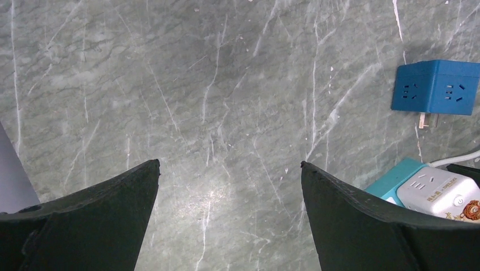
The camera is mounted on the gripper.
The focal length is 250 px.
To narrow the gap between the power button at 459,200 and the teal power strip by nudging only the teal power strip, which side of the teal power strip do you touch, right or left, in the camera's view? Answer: Left
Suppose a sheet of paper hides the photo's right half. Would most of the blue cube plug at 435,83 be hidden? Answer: Yes
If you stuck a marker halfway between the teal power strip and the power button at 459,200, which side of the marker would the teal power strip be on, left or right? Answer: Left
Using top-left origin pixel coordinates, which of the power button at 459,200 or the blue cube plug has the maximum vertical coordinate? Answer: The power button
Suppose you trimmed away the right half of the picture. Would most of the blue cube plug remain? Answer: No
